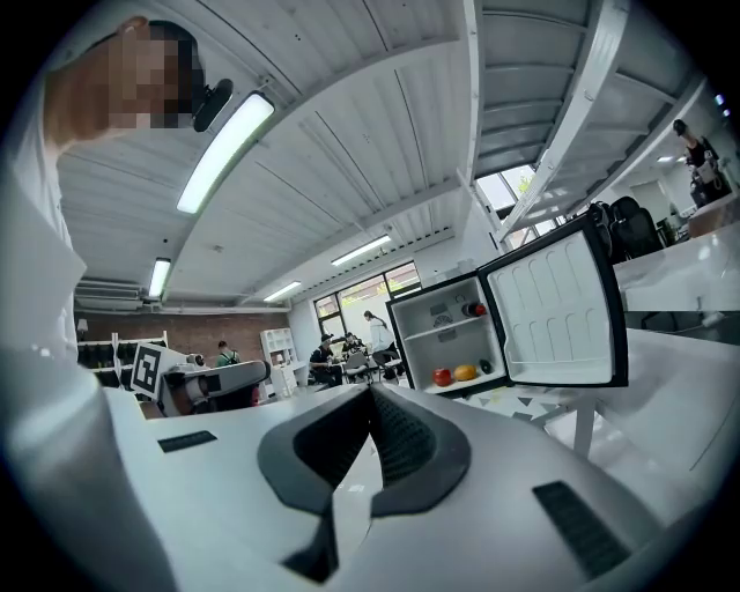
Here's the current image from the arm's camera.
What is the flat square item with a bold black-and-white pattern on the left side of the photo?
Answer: A printed fiducial marker
Roughly how much farther back than the fridge at pixel x=435, y=319 is point x=416, y=189? A rough figure will do. Tell me briefly.
Answer: Around 1.5 meters deeper.
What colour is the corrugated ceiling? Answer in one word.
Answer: White
I need the actual distance from point x=371, y=290 to the fridge at pixel x=435, y=319, not the on-screen one. A rough figure will do. Tell me briefly.
Answer: Approximately 3.5 meters.
camera to point x=406, y=211 distance pls
A rough figure will do. Tell me briefly.
Answer: Its depth is about 2.5 meters.
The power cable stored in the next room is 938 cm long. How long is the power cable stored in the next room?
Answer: 938 cm
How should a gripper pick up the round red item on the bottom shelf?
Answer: Gently, without squeezing it hard
